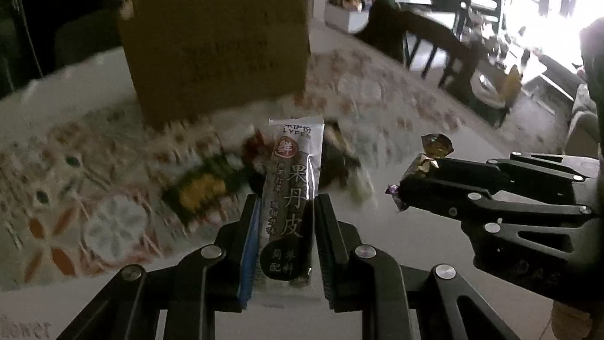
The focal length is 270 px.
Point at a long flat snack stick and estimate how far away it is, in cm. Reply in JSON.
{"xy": [292, 187], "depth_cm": 11.9}
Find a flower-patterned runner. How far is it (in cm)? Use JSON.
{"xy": [73, 221], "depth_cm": 19.8}
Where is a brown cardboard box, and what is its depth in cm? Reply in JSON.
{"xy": [216, 48], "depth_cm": 28.5}
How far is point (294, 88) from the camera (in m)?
0.371
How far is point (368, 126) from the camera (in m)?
0.326
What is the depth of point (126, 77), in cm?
43.0
